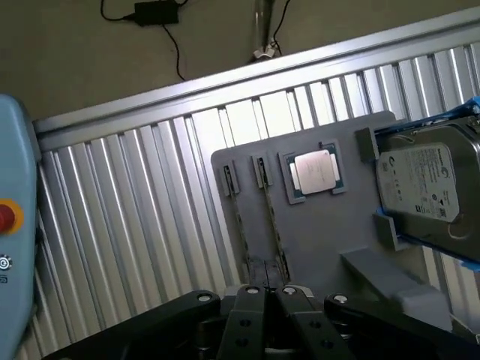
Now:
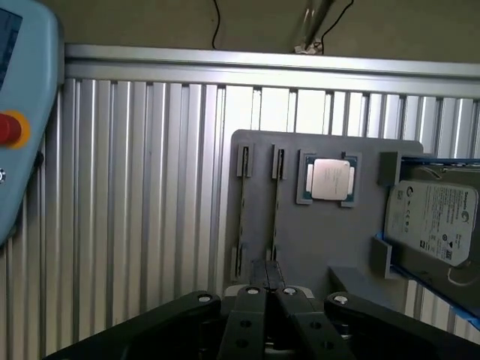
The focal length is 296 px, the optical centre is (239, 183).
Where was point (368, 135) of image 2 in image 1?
[339, 118]
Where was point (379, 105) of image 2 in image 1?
[340, 87]
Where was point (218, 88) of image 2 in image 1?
[185, 119]
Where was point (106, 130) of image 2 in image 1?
[94, 189]
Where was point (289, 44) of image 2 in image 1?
[250, 49]
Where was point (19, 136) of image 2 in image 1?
[14, 221]
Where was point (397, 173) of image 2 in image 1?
[375, 147]
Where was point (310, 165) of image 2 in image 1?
[291, 164]
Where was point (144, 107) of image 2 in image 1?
[122, 157]
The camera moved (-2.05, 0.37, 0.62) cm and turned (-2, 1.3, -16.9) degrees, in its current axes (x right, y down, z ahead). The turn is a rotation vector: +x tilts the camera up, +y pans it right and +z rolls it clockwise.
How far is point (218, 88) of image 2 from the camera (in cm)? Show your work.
In image 1: (185, 119)
Lens distortion: small
With the camera's turn undone = (185, 119) rotated by (2, -1.3, 16.9) degrees = (200, 94)
Shift in x = 200 - 218 = -18 px
Pixels from centre = 200 - 239 = -39 px
Depth = (focal length * move right - pixels from centre * move ahead) / shift = (296 * (-2.05) - (-39) * 0.62) / (-18) = (-606.8 - (-24.18)) / (-18) = -582.62 / (-18) = 32.4 cm
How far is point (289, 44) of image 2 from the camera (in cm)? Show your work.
In image 1: (250, 49)
Lens distortion: small
With the camera's turn undone = (250, 49) rotated by (2, -1.3, 16.9) degrees = (284, 45)
Shift in x = 284 - 289 = -5 px, too small to triangulate
Estimated depth: about 115.1 cm
